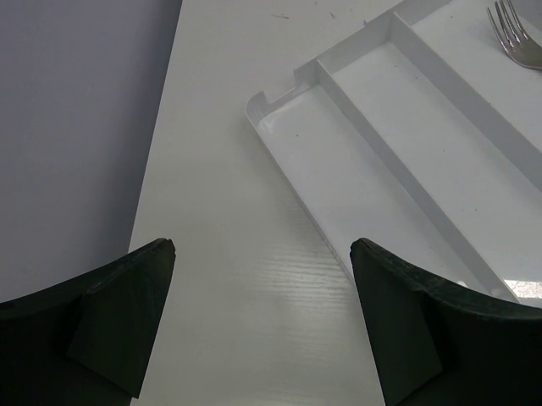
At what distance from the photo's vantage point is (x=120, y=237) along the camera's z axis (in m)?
0.320

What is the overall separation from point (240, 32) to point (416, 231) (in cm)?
27.9

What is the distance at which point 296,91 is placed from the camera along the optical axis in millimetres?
310

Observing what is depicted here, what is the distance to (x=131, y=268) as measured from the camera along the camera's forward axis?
0.109 m

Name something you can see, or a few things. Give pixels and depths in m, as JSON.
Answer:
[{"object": "tray", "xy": [340, 169], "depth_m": 0.286}]

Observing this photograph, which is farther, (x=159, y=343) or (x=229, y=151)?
(x=229, y=151)

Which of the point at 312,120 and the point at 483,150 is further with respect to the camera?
the point at 312,120

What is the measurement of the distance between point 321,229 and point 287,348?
95 millimetres

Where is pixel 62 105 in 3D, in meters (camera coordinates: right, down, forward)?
(-0.178, -0.086, 0.276)

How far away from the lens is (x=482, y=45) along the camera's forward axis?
0.292m

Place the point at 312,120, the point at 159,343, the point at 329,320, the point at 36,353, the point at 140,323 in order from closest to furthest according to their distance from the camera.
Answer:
the point at 36,353 < the point at 140,323 < the point at 329,320 < the point at 159,343 < the point at 312,120

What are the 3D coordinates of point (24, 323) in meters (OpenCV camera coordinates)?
(-0.048, 0.022, 0.063)

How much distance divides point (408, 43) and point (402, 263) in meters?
0.260

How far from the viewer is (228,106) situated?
1.093 ft

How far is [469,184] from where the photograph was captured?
0.849 ft

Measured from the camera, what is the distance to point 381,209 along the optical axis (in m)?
0.268

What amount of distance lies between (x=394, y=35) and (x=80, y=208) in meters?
0.327

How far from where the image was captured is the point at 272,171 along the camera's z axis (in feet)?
0.986
